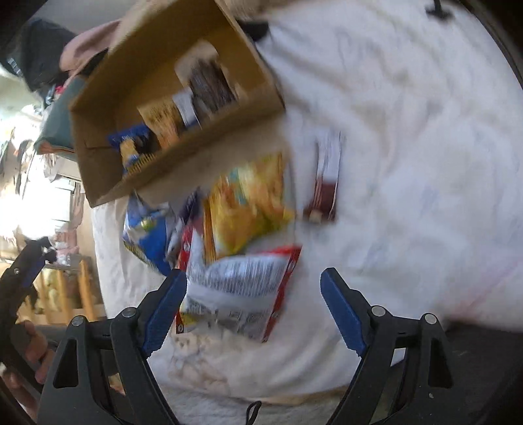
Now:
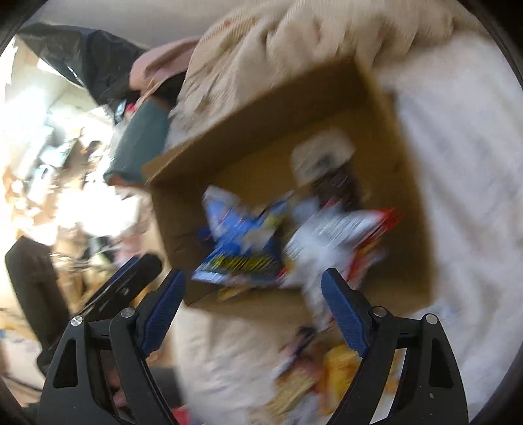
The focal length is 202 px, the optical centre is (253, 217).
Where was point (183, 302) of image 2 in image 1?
[90, 203]
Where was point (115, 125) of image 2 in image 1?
[45, 109]
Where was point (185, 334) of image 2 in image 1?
[106, 268]
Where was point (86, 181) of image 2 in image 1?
[19, 184]
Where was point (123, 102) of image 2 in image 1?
[53, 86]
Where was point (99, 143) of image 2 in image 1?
[29, 141]
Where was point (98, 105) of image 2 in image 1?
[31, 91]
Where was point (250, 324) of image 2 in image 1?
hidden
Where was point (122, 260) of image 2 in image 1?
[61, 258]
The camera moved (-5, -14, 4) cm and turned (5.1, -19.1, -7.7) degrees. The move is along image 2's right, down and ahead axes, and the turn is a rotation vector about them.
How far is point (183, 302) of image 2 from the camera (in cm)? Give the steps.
Match in image 1: (90, 203)
Lens distortion: too large to triangulate
Depth: about 24.7 cm
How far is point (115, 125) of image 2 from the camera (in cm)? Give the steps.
Match in image 1: (45, 109)
Lens distortion: too large to triangulate
Depth: about 79.9 cm
